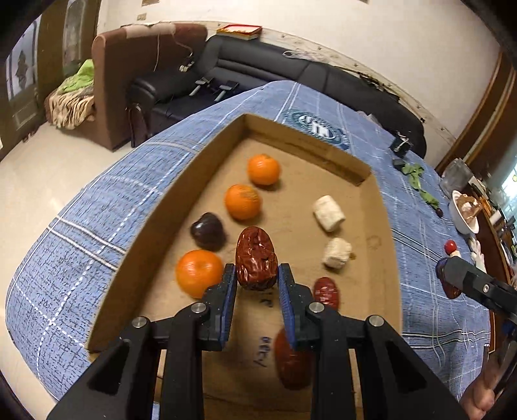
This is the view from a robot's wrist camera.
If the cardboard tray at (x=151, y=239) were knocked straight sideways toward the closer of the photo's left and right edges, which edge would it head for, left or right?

Left

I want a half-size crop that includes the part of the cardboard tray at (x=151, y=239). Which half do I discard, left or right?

Right

